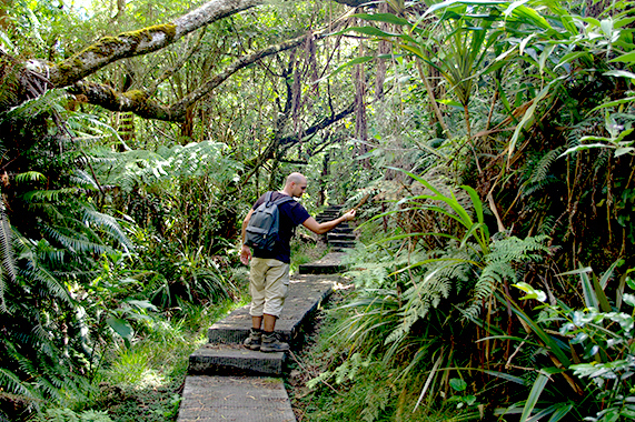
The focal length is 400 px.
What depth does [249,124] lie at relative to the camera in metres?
8.06

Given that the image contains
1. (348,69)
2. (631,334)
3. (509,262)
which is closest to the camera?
(631,334)

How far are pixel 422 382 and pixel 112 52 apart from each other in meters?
4.02

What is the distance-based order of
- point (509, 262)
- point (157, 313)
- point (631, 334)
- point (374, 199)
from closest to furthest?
point (631, 334) → point (509, 262) → point (374, 199) → point (157, 313)

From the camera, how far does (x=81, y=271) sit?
2.93 m

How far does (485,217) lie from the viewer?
8.20 feet

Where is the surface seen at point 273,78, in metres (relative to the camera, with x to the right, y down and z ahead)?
(-0.90, -2.70, 8.22)

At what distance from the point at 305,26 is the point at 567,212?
6185 millimetres

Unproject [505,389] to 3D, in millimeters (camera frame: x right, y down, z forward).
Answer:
(947, 900, 2021)

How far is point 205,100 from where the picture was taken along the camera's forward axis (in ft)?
22.8

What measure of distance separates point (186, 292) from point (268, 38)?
15.0 ft

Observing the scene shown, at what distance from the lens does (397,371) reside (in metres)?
2.63

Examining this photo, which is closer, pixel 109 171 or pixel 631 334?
pixel 631 334

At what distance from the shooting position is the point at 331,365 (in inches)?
133

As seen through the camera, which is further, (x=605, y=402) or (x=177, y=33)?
(x=177, y=33)

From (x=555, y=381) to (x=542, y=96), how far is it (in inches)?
52.4

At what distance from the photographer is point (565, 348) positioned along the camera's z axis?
6.07ft

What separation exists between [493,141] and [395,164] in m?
1.03

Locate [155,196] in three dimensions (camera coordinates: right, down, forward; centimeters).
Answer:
(-226, -21, 561)

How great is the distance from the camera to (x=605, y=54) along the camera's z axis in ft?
6.61

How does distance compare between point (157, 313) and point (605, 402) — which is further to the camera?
point (157, 313)

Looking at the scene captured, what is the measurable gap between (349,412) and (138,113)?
4.38 metres

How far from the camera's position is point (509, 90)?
2461 millimetres
